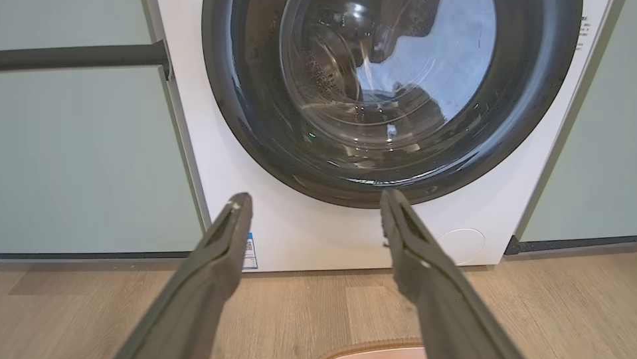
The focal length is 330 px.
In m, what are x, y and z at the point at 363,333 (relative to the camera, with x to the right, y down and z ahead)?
(0.085, 0.289, 0.627)

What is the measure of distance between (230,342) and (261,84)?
1.551 feet

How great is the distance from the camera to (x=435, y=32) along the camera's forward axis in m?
0.443

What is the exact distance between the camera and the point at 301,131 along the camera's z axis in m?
0.505

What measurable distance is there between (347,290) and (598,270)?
1.958 ft

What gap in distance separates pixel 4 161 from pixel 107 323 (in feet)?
1.162

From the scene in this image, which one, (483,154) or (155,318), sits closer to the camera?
(155,318)

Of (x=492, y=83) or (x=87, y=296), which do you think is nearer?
(x=492, y=83)

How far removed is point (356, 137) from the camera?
0.525 m

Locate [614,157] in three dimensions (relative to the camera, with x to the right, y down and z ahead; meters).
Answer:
(0.553, -0.041, 0.579)

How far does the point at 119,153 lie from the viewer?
21.17 inches

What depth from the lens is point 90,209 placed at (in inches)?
24.12

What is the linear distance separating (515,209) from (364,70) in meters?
0.410

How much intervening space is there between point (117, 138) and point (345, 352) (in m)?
0.469

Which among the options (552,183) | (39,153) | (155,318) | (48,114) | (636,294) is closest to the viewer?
(155,318)

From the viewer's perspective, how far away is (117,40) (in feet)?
1.407

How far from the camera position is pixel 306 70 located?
0.470 meters

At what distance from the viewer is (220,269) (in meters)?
0.080

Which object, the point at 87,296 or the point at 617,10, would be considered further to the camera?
the point at 87,296

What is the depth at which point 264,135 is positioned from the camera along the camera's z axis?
487 millimetres

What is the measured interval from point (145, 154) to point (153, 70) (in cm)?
15.2

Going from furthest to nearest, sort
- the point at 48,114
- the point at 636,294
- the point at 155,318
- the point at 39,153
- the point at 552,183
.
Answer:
the point at 636,294 > the point at 552,183 > the point at 39,153 > the point at 48,114 > the point at 155,318

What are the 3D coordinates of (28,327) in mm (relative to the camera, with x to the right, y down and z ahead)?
(-579, 296, 651)
